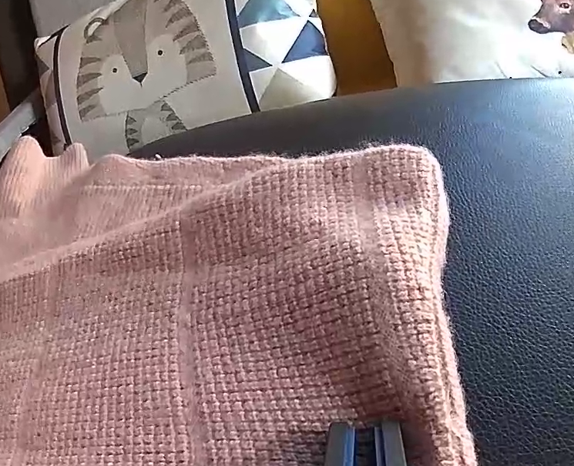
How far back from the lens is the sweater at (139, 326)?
about 15.6 centimetres
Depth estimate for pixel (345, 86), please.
about 72.2 centimetres
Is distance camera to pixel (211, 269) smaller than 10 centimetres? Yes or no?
no
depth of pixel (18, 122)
about 74.8 centimetres
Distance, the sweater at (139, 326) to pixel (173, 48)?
about 60.8 centimetres
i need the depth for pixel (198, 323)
about 14.9 centimetres
